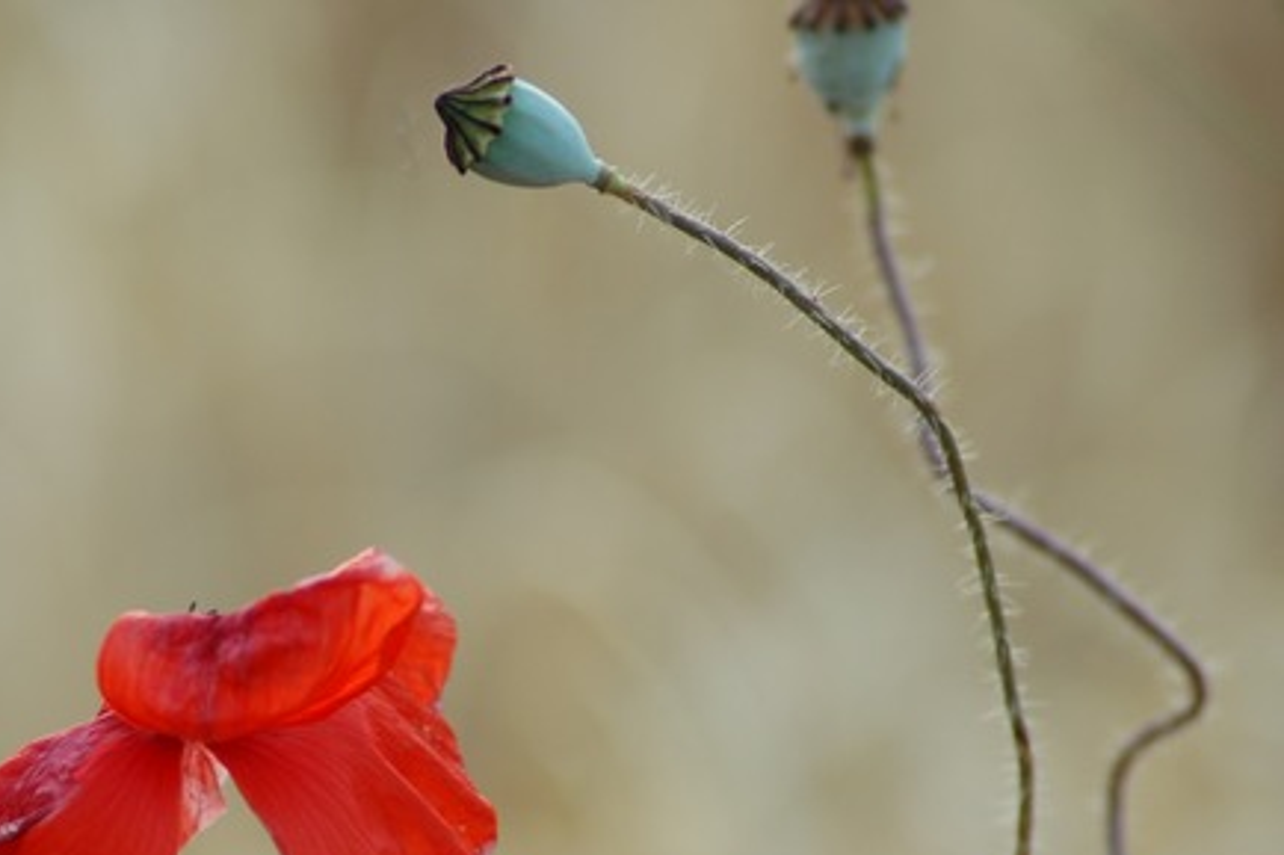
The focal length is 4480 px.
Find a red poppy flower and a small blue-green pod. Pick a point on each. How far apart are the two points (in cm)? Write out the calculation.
Red poppy flower: pixel (288, 758), depth: about 42.8 cm
Small blue-green pod: pixel (516, 134), depth: about 41.0 cm
Offset across the image: about 6.1 cm
Depth offset = 42.8 - 41.0 = 1.8 cm
Distance = sqrt(offset across the image^2 + depth offset^2) = sqrt(6.1^2 + 1.8^2) = 6.4 cm
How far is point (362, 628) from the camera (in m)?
0.409
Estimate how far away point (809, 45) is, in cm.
47.3
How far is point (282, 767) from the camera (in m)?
0.427
